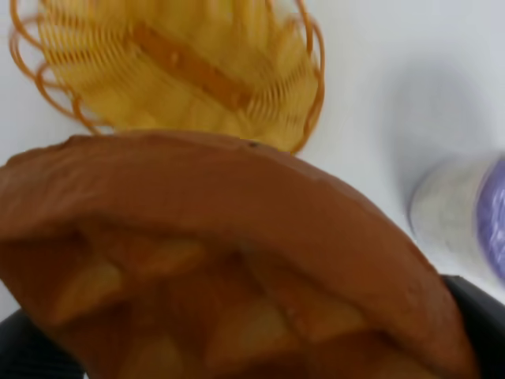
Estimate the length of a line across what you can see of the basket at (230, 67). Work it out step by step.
Physical size: about 18.1 cm
Edges: (28, 76), (323, 76)
Size in the image = 323 - 28 = 295 px
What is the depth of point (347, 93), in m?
0.277
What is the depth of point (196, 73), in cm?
25.5
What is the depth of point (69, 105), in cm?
29.6
